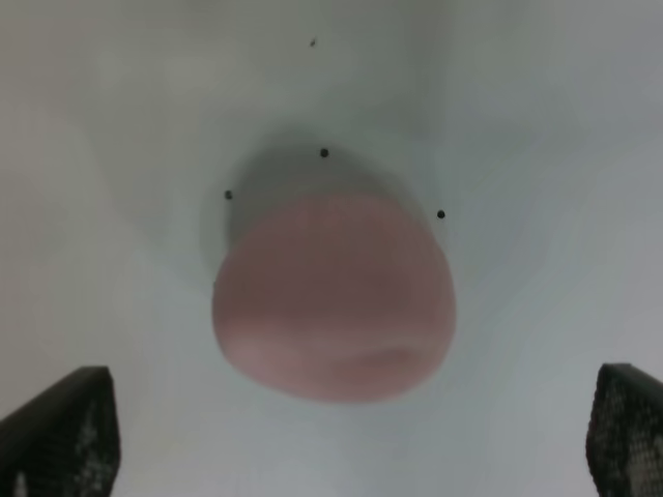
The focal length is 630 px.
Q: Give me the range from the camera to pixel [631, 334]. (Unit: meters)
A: About 0.212 meters.
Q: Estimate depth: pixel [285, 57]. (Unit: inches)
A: About 7.5 inches.
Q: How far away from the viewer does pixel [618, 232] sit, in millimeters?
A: About 203 millimeters.
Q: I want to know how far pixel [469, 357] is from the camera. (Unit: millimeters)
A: About 217 millimeters.
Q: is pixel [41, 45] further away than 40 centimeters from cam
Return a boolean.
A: False
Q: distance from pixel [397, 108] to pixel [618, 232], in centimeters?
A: About 8.1 centimeters.
